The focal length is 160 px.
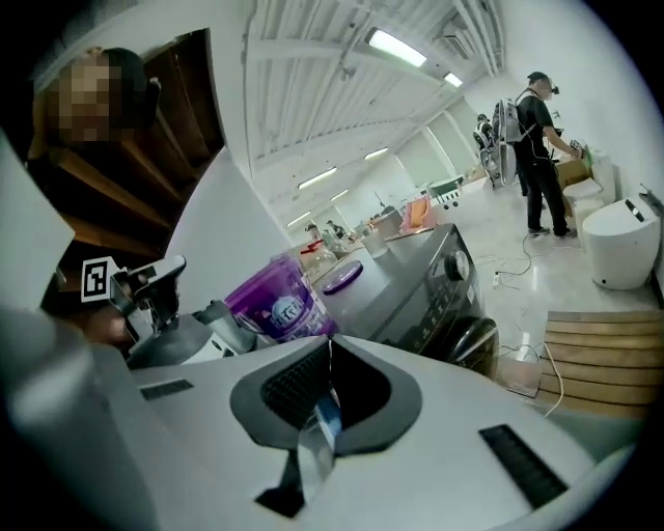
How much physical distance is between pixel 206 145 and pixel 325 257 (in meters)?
1.749

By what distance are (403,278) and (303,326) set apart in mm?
204

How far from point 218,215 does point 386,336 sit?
1.738 metres

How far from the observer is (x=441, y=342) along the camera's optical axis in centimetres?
24.0

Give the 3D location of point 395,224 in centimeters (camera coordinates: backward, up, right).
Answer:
(-435.1, 106.9, 184.7)

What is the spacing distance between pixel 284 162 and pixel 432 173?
5.357 m

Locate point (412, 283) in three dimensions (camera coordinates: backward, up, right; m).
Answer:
(-0.250, -0.039, 0.136)

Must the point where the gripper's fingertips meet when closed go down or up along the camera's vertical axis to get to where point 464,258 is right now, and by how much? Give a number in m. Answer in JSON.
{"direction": "up", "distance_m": 0.058}

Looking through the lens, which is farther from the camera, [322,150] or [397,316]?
[322,150]

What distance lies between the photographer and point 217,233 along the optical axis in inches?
51.45

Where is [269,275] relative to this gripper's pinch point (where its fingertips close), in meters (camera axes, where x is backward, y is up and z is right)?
(-0.125, 0.031, -0.091)

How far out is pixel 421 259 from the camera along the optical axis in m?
0.297

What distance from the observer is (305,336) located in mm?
251

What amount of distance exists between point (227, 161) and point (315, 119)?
154.1 centimetres

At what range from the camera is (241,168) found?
5.505 feet

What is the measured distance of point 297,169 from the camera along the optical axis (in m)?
3.092

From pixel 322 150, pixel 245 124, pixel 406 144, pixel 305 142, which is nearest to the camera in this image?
pixel 245 124

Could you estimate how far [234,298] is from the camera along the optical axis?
0.221 metres

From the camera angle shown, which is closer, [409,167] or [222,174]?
[222,174]

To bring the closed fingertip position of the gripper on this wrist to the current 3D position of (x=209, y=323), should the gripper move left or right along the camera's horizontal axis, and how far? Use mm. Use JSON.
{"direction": "left", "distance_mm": 761}

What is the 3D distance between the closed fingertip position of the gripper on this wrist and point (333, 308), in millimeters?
273

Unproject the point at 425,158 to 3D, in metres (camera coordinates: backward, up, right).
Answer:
(-4.657, 3.786, 3.423)

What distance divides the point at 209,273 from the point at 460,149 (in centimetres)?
695.6

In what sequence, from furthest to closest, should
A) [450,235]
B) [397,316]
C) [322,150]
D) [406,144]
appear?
[406,144] > [322,150] > [450,235] > [397,316]

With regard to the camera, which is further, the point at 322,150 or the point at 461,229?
the point at 322,150

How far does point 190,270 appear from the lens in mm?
1159

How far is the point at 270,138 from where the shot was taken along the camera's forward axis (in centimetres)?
179.8
